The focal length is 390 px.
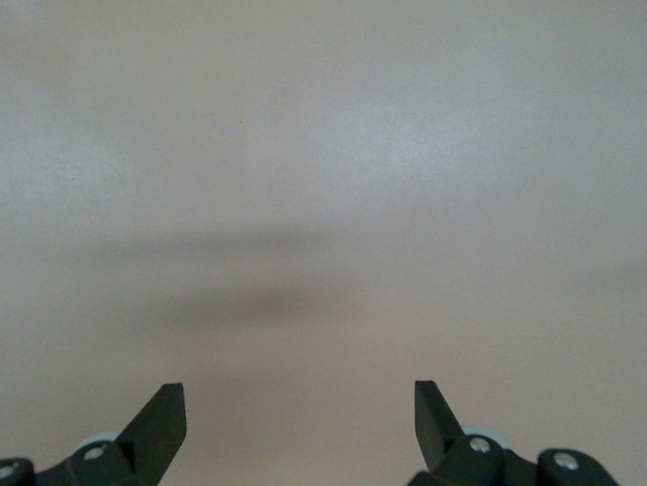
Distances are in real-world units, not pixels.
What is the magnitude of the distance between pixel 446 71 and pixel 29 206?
605 mm

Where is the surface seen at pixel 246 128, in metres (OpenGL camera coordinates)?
(-0.108, 0.157, -0.526)

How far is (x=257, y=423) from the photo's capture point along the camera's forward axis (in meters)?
0.590

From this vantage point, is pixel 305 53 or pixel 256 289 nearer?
pixel 305 53

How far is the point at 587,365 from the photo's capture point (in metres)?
0.561

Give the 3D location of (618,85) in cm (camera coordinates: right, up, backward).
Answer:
(38.0, 20.7, -50.4)

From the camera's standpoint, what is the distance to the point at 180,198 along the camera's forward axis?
54.3 cm

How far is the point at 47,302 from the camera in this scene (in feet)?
1.873

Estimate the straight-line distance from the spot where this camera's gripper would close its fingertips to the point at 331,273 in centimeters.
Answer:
39.0

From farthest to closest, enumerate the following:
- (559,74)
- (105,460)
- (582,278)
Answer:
(582,278) > (559,74) > (105,460)

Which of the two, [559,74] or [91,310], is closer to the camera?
[559,74]

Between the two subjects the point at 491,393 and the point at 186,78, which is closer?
the point at 186,78

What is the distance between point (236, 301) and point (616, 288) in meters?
0.537

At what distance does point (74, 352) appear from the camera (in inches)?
22.85

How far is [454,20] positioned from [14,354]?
2.573 ft

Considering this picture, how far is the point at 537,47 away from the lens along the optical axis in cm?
50.1

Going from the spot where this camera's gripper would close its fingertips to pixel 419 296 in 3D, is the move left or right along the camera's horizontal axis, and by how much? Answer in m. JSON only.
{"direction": "right", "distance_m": 0.142}

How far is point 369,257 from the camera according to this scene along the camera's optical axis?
548 millimetres

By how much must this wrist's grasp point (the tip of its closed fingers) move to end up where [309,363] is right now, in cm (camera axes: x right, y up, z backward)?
(-1.3, -11.5, -41.0)

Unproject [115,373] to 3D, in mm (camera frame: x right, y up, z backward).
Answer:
(-316, -193, -583)

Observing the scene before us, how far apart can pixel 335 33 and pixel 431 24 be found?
0.408 feet

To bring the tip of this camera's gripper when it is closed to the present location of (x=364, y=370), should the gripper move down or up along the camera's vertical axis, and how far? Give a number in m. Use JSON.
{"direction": "down", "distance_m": 0.124}

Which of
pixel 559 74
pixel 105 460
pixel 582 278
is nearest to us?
pixel 105 460

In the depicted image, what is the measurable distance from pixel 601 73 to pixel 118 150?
0.650 m

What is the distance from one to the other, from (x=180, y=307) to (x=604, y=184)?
2.011 ft

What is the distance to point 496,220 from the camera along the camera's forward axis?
1.755ft

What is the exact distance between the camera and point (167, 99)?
1.718 feet
